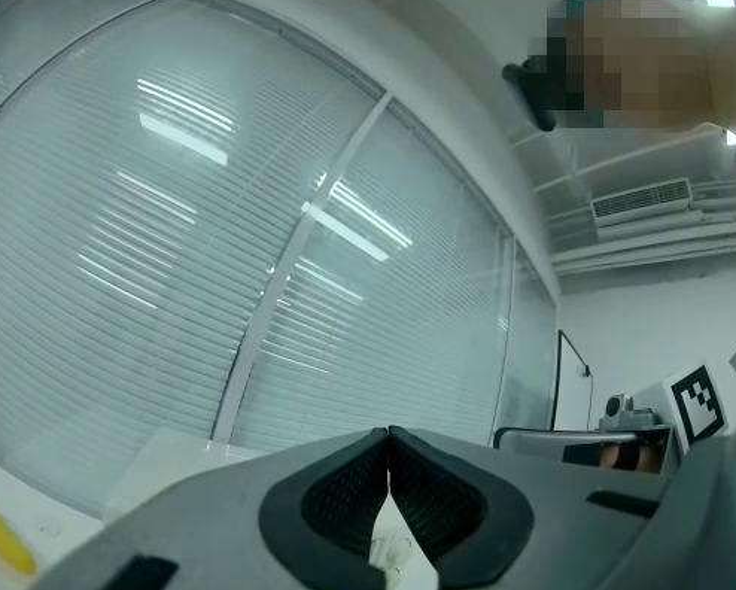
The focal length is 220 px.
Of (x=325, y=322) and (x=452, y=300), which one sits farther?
(x=452, y=300)

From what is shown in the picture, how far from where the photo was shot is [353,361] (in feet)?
1.839

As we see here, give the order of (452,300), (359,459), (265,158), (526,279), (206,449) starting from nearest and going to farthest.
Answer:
(359,459) → (206,449) → (265,158) → (452,300) → (526,279)

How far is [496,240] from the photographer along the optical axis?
1145 millimetres

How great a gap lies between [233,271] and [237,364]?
0.187m

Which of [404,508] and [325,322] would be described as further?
[325,322]

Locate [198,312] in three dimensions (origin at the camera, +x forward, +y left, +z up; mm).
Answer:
(380, 328, -27)

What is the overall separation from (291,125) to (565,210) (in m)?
2.634

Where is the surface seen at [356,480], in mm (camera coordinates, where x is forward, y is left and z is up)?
(71, 5, -72)

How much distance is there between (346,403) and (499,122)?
2.431 metres

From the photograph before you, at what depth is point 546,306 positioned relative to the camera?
5.007 feet

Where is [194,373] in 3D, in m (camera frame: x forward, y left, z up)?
(0.356, 0.334, -0.142)

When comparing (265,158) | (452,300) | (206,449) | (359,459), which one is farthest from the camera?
(452,300)

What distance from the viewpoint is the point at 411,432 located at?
3.52 inches

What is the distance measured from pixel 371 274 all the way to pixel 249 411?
17.97 inches

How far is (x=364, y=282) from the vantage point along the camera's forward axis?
0.613 meters

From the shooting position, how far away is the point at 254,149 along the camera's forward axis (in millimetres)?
481

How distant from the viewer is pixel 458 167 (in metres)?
1.013

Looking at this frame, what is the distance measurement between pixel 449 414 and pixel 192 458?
782 mm

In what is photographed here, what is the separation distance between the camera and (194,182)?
1.310ft

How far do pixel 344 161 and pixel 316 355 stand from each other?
556 millimetres

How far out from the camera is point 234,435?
14.74 inches

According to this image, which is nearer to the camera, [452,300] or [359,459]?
[359,459]
